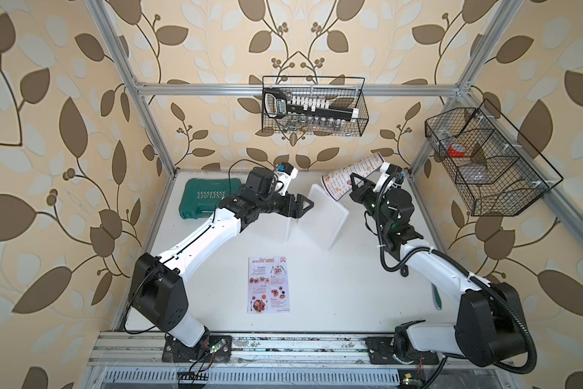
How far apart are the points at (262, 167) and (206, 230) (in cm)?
22.1
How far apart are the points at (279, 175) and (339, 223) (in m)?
0.288
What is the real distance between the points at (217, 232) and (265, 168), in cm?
21.1
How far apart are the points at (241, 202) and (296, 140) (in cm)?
61.9
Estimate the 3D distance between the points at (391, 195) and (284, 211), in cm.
27.5
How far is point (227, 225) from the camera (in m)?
0.540
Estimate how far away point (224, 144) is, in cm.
114.1
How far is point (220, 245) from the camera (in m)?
0.541
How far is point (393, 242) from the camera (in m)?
0.626
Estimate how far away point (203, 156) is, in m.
1.202
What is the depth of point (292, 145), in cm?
114.9
